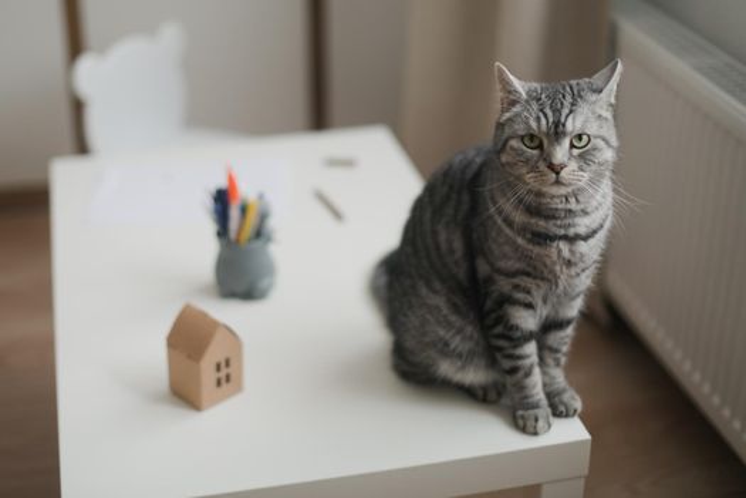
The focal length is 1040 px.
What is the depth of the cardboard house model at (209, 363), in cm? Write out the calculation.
Edges: (199, 308), (199, 410)
Actual span across the view ≈ 13.1 cm
Span in pixels = 410 − 308 = 102 px
Distance = focal length × actual span ÷ span in pixels = 1040 × 13.1 ÷ 102 = 133.6 cm
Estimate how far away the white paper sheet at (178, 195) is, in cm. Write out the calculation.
Edges: (94, 195), (288, 187)
Actual span across the view ≈ 34.8 cm
Span in pixels = √((288 − 94)² + (195 − 187)²) = 194 px
Distance = focal length × actual span ÷ span in pixels = 1040 × 34.8 ÷ 194 = 186.6 cm
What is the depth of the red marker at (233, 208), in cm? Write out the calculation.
Edges: (232, 168), (234, 241)
Actual span across the view ≈ 10.6 cm
Span in pixels = √((234 − 232)² + (241 − 168)²) = 73 px
Distance = focal length × actual span ÷ span in pixels = 1040 × 10.6 ÷ 73 = 151.0 cm
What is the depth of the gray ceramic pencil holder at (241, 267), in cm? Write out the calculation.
Edges: (263, 235), (263, 298)
Actual span across the view ≈ 9.3 cm
Span in pixels = 298 − 235 = 63 px
Distance = focal length × actual span ÷ span in pixels = 1040 × 9.3 ÷ 63 = 153.5 cm
